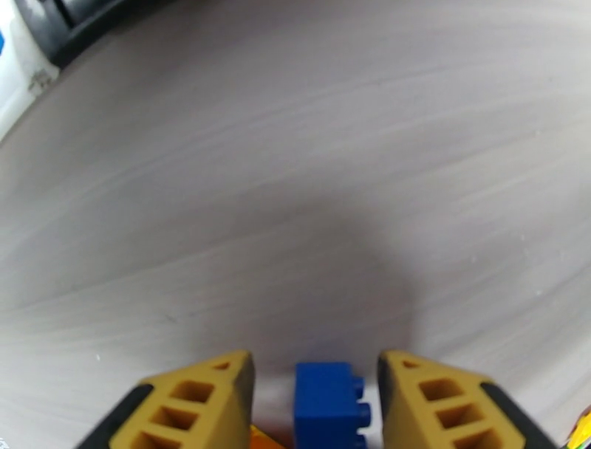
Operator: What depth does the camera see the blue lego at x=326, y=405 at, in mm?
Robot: approx. 76 millimetres
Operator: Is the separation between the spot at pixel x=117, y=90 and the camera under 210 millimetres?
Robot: yes
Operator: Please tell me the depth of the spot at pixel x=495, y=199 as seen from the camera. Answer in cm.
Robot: approx. 9.8 centimetres
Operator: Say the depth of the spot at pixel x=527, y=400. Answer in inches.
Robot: approx. 4.2 inches
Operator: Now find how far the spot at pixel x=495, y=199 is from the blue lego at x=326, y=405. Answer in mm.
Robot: approx. 91 millimetres
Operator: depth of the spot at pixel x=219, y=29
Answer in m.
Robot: approx. 0.093 metres
